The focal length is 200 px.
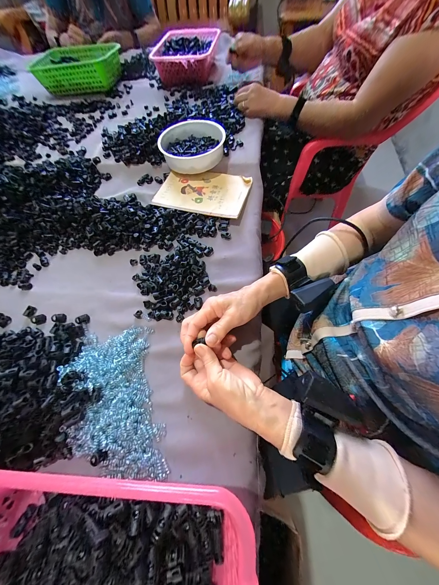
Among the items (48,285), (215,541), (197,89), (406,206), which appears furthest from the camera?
(197,89)

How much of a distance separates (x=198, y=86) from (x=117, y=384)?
102.7cm

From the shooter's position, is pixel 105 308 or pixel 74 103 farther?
pixel 74 103

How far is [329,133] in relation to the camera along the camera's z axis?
22.53 inches

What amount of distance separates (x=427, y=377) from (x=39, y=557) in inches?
16.29

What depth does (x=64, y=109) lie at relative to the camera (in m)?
0.667

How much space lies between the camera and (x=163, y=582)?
19.3 centimetres

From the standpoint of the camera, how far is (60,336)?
0.324 metres

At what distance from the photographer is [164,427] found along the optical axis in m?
0.268

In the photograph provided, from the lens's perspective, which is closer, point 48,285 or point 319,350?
point 319,350

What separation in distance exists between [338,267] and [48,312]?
50.8 cm

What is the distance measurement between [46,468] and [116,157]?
0.648m

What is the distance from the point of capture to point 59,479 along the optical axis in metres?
0.195

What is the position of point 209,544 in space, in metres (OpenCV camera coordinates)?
(-0.010, 0.271, 0.210)

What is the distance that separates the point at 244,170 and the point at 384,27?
43.1cm

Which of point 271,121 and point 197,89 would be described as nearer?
point 271,121

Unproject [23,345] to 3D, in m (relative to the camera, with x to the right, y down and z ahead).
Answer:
(-0.319, 0.085, 0.318)

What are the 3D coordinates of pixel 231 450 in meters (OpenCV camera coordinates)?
(0.015, 0.203, 0.252)

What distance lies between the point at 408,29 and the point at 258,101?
32.6cm

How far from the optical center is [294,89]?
2.596 ft

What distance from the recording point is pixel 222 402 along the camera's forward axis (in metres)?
0.227

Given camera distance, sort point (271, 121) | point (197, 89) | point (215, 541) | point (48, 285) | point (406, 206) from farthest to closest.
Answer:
1. point (197, 89)
2. point (271, 121)
3. point (48, 285)
4. point (406, 206)
5. point (215, 541)

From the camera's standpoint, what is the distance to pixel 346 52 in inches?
20.20
